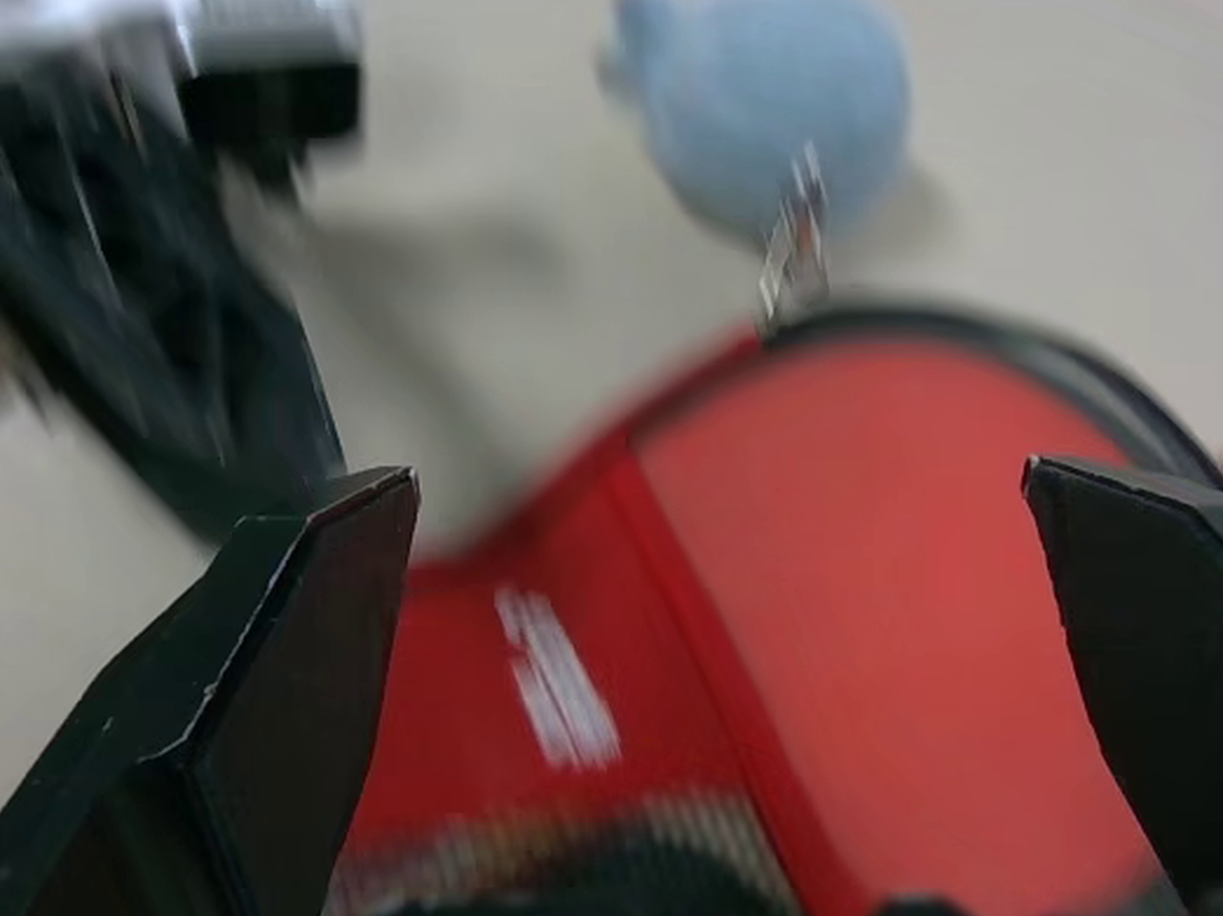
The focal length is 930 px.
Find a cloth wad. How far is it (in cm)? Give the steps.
Pixel: (781, 92)
Endpoints: (636, 111), (910, 111)
Size in the image = 910 − 636 = 274 px
Real size ≈ 7.2 cm
Depth = focal length × real size / size in the image = 930 × 7.2 / 274 = 24.4 cm
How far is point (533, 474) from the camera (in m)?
0.231
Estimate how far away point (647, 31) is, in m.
0.245
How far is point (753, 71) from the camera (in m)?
0.231
